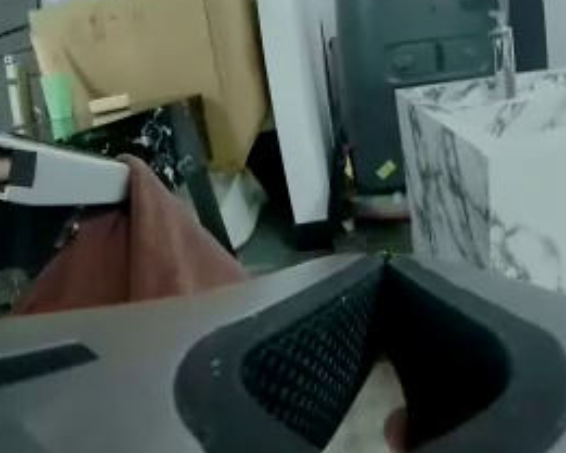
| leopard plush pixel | not in view |
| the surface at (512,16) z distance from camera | 0.836 m |
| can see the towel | YES |
